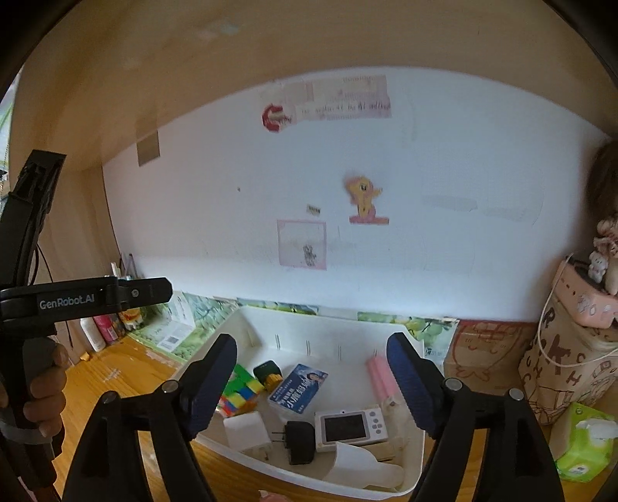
Input: Estimate depth: point (480,229). (in metres) Return JSON.
Output: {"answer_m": 0.244}
Input: Which has the lower depth value, point (247,270) or point (217,160)? Return JSON.
Output: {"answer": "point (217,160)"}
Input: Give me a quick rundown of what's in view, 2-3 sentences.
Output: A black two-jaw gripper is held over a wooden desk, with a white bin of mixed small items in front of it. Behind the bin is a white board with a few stickers and marks on it. Bottles stand to the left, and a patterned fabric bag and a green tissue pack are on the right.
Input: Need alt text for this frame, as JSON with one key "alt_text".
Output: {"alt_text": "Black gripper jaws in front of a white bin holding a camera, colorful blocks and other small items on a wooden desk"}
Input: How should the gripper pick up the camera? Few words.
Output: Gently by its edges, avoiding the screen.
Input: Camera-to-point (366,389) range in metres? Return JSON.
Output: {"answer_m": 0.328}
Input: Which is nearer to the camera, would you say: point (383,423) or the pink roll at pixel (379,377)? Return JSON.
Output: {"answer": "point (383,423)"}
